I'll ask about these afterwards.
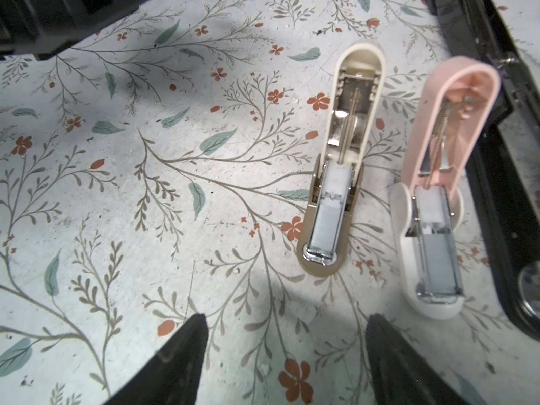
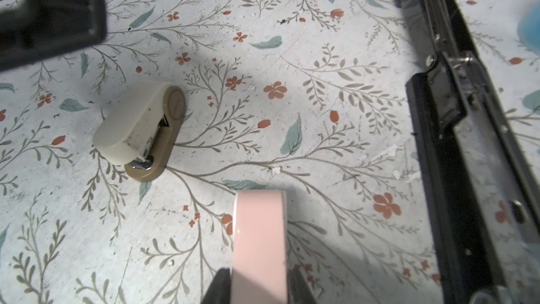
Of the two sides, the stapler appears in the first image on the right.
